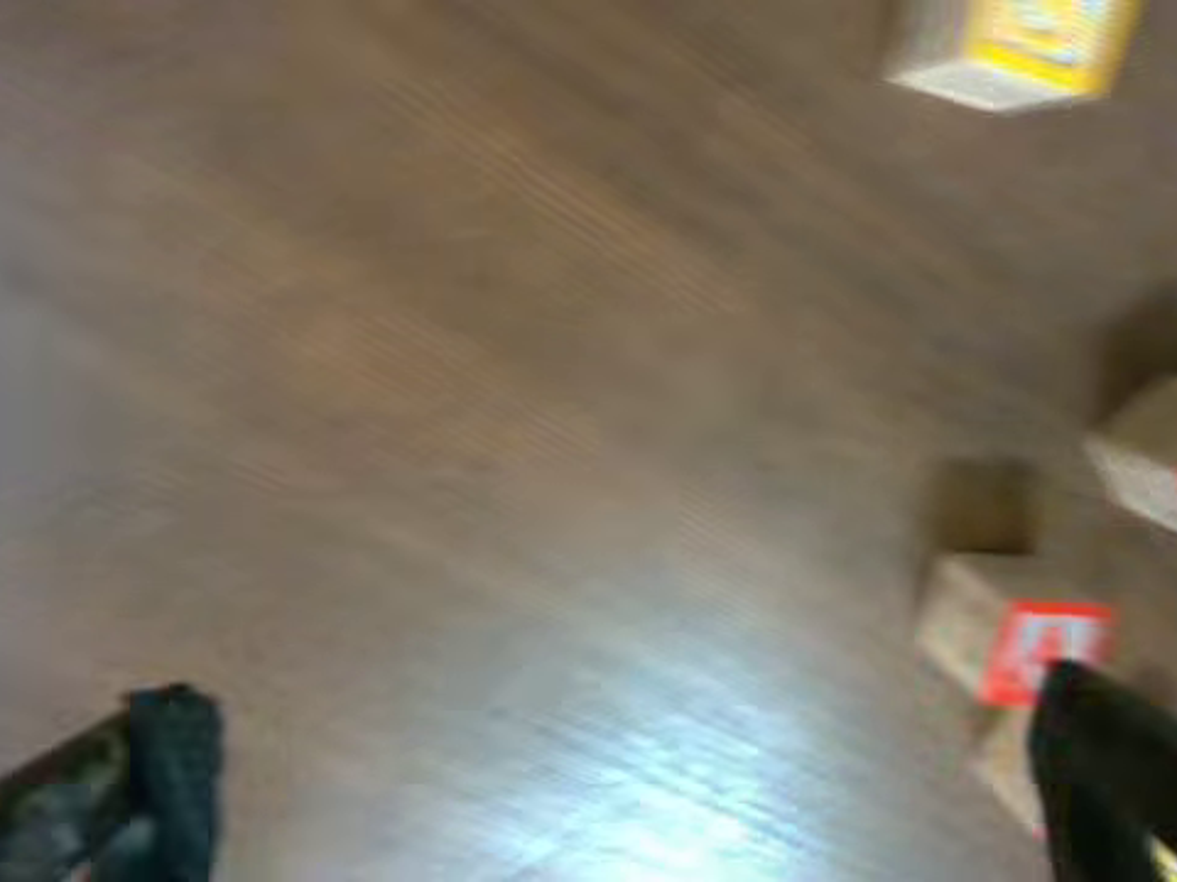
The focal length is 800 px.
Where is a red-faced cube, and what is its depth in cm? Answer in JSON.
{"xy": [1006, 623], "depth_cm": 20.3}
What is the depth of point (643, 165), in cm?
18.2
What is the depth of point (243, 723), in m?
0.20
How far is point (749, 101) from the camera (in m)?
0.18
